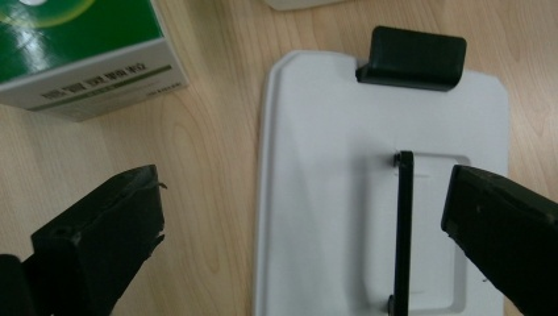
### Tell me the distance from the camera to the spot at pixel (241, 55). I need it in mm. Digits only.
199

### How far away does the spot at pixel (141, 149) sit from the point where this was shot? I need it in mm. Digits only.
186

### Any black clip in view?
Yes

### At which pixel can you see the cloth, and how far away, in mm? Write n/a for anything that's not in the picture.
n/a

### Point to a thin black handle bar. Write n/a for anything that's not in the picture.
(403, 231)

